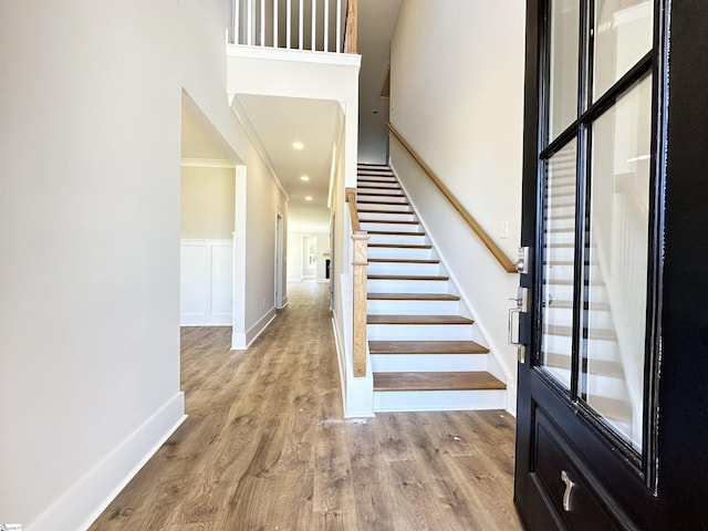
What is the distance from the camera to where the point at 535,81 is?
107cm

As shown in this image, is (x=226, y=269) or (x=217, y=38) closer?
(x=217, y=38)

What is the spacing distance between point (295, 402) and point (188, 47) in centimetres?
248

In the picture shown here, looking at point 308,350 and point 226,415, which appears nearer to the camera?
point 226,415

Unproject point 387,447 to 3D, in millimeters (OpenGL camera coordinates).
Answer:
(183, -986, -1762)

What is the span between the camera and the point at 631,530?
0.61 metres

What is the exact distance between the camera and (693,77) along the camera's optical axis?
19.4 inches

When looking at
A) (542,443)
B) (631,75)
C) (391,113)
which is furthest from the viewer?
(391,113)

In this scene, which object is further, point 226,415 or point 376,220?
point 376,220

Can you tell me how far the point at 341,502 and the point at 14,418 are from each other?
1.17 meters

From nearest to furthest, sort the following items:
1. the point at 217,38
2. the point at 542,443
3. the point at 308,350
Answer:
the point at 542,443, the point at 217,38, the point at 308,350

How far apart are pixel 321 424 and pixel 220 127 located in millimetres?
2434

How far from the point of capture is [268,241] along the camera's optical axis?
5.23 m

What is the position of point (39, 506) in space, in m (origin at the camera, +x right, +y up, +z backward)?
(-1.02, -0.78, -1.05)

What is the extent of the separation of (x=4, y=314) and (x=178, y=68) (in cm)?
169

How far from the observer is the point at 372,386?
6.95 feet

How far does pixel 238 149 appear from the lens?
328 cm

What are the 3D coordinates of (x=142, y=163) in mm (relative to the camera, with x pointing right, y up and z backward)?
(-1051, 508, -1613)

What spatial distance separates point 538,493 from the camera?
1055mm

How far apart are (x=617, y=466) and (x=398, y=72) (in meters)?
6.21

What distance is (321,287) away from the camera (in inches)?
460

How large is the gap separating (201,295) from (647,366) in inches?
202

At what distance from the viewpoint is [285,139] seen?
3955 mm
